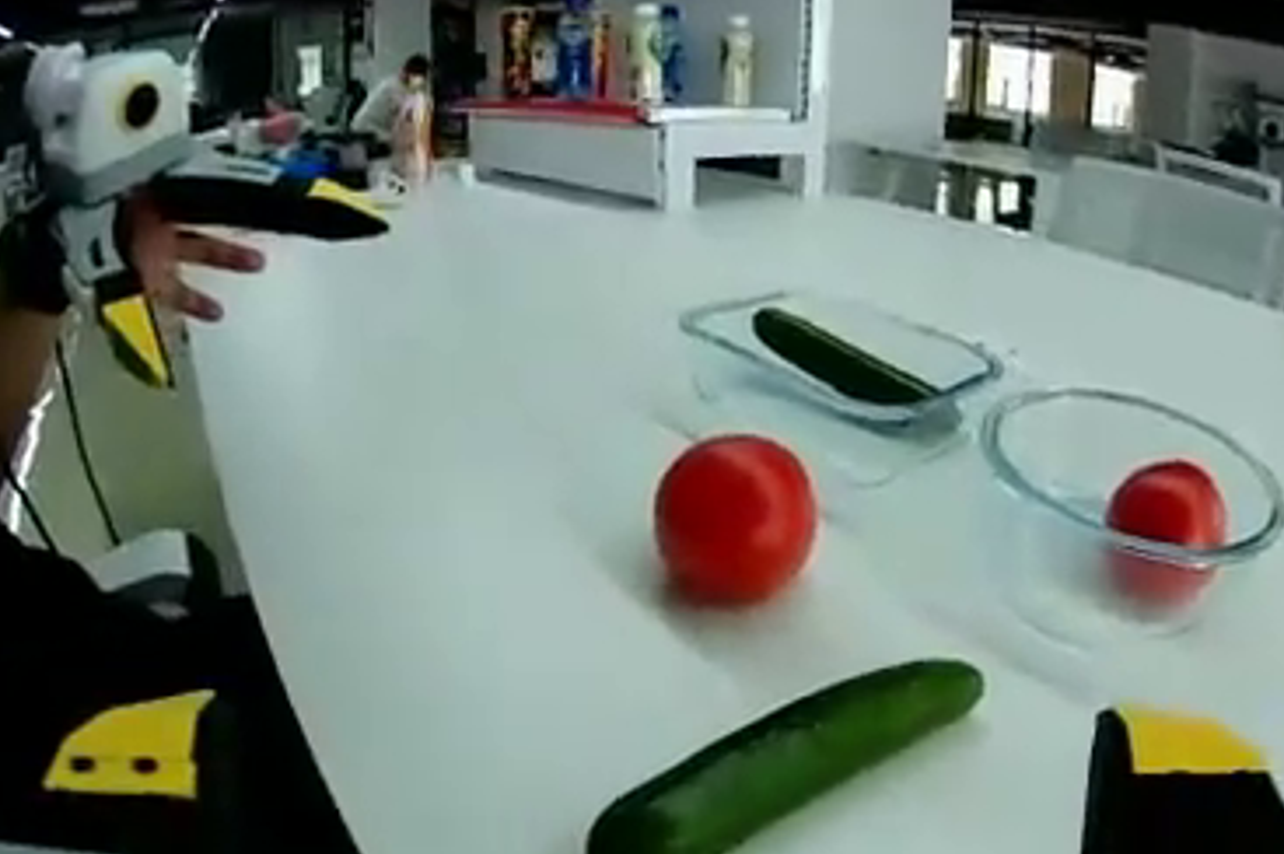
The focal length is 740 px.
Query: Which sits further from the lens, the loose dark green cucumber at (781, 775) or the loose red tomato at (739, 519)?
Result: The loose red tomato
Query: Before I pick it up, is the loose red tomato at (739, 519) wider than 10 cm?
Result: Nope
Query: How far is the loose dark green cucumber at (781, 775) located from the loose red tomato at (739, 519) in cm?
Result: 11.6 cm
